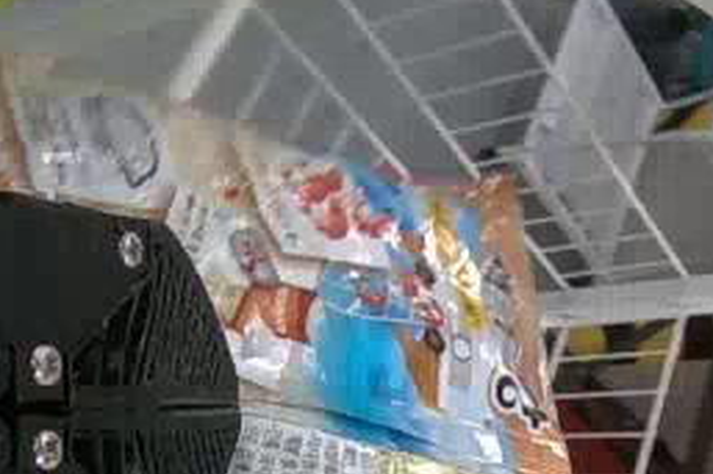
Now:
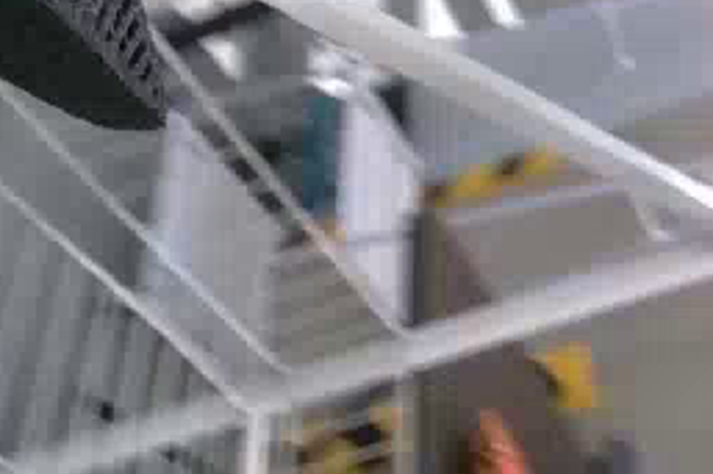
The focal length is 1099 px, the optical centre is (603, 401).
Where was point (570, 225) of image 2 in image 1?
out of view
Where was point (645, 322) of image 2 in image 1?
out of view
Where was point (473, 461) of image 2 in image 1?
out of view
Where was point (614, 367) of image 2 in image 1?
out of view
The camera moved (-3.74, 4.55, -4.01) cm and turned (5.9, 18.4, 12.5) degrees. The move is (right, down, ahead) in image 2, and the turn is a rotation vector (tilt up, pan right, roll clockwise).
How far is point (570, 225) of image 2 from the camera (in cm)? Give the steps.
In image 1: out of view, so can't triangulate
Depth by eye ≈ 216.3 cm
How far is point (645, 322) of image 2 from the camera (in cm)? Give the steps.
In image 1: out of view, so can't triangulate
Depth by eye ≈ 202.8 cm
